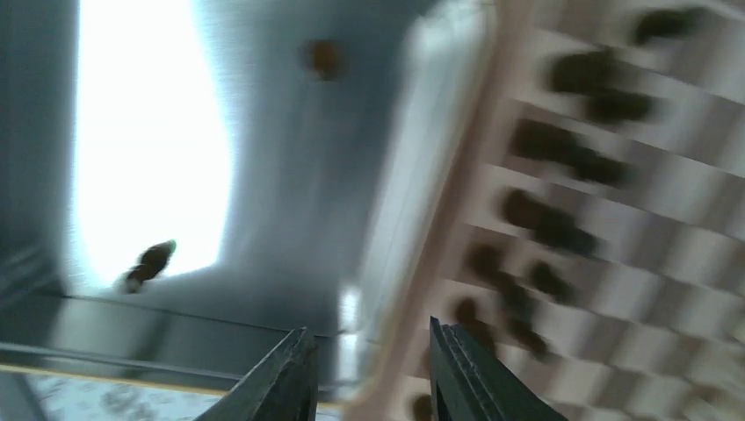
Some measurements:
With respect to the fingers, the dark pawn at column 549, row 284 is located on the right.
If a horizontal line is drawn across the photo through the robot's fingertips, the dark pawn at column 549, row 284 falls above it.
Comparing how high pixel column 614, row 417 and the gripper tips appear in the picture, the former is lower.
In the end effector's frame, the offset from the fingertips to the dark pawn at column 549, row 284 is 8.8 cm right, 4.8 cm down and 9.5 cm forward.
